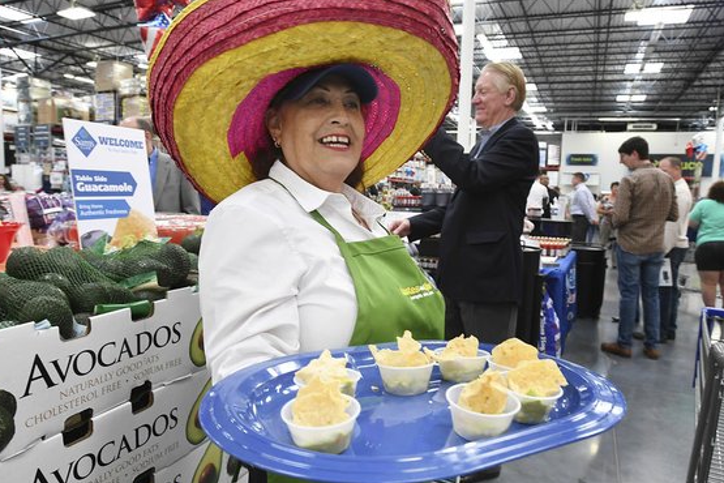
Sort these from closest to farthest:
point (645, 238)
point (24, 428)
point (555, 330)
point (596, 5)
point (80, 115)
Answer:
point (24, 428) < point (555, 330) < point (645, 238) < point (80, 115) < point (596, 5)

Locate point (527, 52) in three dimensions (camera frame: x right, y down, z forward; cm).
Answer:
(598, -679, 1919)

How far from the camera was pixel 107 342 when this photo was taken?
3.96 ft

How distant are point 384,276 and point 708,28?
18878 mm

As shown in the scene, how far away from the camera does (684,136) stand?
22278 millimetres

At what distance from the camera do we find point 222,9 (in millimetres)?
1169

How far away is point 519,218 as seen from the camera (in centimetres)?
274

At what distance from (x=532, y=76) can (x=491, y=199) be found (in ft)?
69.9

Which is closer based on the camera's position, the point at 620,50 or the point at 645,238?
the point at 645,238

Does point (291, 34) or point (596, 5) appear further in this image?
point (596, 5)

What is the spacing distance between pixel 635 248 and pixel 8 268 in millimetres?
5090

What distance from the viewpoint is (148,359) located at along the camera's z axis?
4.46ft

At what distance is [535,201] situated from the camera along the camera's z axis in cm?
833

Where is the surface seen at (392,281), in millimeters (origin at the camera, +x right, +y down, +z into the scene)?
(76, 102, 1333)

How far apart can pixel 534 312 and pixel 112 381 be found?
3.29m

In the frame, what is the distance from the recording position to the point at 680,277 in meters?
9.58

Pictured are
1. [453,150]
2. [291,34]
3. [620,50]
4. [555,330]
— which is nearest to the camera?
[291,34]

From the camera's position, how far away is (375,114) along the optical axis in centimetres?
175

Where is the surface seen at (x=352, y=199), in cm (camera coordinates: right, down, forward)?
(-3, -12, 155)

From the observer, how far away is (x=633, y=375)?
4.60 m

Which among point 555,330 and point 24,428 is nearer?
point 24,428

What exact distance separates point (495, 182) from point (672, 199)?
10.7 ft

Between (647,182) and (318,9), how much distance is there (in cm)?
467
